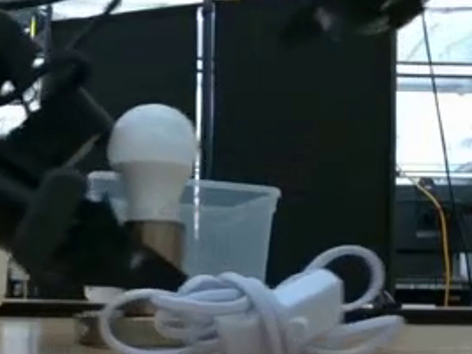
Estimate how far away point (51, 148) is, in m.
0.35
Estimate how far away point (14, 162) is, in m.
0.35
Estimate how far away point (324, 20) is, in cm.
39.3
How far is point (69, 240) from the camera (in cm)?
32.3
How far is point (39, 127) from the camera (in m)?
0.35
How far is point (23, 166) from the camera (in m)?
0.34
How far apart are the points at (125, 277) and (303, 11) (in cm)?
22.1
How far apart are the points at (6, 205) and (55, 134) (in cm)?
5.2
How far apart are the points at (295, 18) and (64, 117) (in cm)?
17.7
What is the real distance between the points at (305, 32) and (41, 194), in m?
0.23
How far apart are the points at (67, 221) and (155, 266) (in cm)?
8.6
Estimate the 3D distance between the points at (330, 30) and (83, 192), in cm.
21.7
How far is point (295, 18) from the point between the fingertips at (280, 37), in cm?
2.0
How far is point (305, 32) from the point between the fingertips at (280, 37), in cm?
2.3
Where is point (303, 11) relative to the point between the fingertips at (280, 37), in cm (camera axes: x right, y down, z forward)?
1.3, -1.1, -2.2
